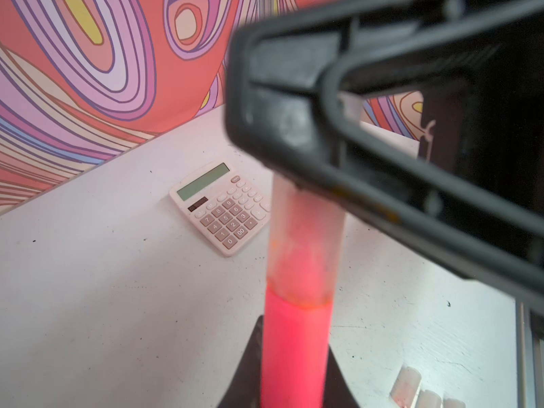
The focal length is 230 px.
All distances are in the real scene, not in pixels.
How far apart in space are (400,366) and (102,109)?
63.7 cm

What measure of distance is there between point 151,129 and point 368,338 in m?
0.594

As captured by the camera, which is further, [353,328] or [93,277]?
[93,277]

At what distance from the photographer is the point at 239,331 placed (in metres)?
0.278

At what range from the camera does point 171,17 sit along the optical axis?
503 millimetres

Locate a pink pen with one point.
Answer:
(295,328)

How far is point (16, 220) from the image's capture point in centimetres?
38.9

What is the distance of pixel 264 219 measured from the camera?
372 millimetres

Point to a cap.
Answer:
(304, 247)

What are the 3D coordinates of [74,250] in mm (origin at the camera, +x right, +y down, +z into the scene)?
(-286, 63, 351)

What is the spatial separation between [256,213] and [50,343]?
0.279 meters

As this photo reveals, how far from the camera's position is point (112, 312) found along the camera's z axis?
11.58 inches

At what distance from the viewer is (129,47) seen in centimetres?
46.9

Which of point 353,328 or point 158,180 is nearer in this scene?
point 353,328

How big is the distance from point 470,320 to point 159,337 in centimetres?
38.5

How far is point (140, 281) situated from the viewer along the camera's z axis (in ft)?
1.051

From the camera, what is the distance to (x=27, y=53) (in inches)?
14.78

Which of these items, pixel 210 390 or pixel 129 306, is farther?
pixel 129 306

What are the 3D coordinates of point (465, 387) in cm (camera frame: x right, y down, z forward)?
(21.1, 18.6, 23.8)
